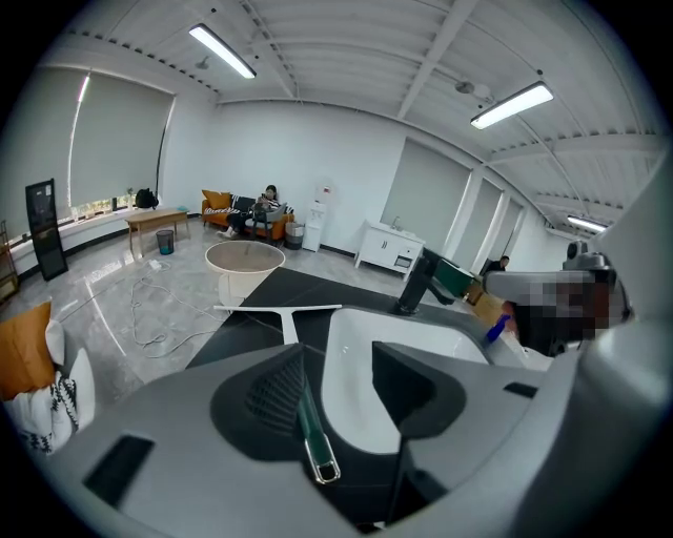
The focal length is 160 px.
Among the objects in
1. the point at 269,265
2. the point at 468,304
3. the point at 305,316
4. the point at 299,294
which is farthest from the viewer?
the point at 468,304

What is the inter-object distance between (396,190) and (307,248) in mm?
1944

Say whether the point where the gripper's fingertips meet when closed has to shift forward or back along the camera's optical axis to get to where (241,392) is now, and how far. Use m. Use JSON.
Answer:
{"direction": "back", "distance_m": 0.070}

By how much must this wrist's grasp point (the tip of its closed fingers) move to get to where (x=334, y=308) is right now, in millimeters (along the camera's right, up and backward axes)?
(-13, -33, -226)

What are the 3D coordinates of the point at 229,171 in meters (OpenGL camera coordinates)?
(-2.174, 1.965, -2.565)

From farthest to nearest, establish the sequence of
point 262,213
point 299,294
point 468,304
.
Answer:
point 468,304 → point 262,213 → point 299,294

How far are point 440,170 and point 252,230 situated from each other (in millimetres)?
3328

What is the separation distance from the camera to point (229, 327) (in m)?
0.223

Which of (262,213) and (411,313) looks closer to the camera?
(411,313)

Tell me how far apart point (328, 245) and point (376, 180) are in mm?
1496

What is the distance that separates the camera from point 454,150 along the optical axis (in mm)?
2155

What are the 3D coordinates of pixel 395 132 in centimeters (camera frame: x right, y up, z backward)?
(102.7, 237.4, -218.0)

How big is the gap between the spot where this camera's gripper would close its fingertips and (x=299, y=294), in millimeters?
268

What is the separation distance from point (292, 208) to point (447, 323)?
2.989 m

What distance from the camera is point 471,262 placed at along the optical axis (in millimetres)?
2962

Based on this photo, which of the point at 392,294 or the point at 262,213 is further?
the point at 392,294

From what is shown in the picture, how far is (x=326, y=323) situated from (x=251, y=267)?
1.379 meters

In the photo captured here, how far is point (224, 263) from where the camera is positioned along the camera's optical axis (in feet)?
3.945

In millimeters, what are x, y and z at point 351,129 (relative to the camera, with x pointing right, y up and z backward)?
(254, 2406, -2226)

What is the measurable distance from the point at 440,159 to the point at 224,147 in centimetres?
423.5

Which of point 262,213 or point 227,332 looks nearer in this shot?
point 227,332

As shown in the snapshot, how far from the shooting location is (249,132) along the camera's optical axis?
2267 mm

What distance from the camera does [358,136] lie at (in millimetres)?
2265

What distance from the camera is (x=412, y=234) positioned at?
284.3 cm

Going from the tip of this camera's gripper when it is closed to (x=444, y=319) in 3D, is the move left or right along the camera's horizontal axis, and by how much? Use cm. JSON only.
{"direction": "right", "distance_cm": 31.8}

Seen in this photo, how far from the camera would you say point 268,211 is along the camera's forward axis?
2.061 metres

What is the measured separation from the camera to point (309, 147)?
2388 millimetres
